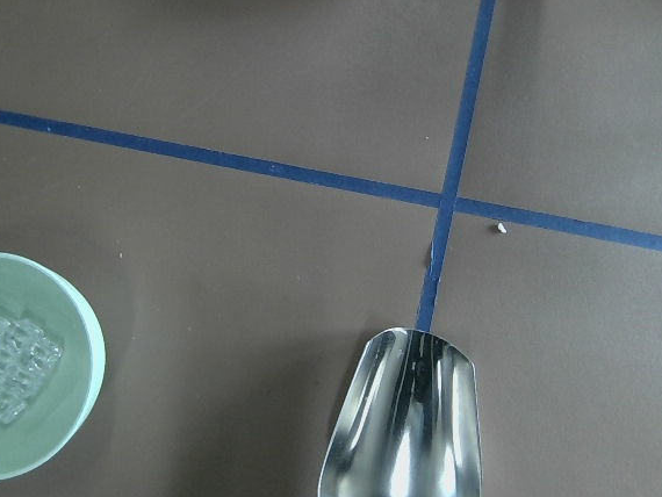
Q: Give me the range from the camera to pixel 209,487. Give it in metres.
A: approx. 0.36 metres
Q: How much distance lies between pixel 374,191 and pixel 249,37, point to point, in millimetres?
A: approx. 142 millimetres
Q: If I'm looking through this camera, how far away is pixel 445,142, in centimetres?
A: approx. 37 centimetres
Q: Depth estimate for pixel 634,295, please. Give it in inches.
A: approx. 14 inches
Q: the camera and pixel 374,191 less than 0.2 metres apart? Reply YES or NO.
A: NO
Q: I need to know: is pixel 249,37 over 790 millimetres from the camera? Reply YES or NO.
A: NO
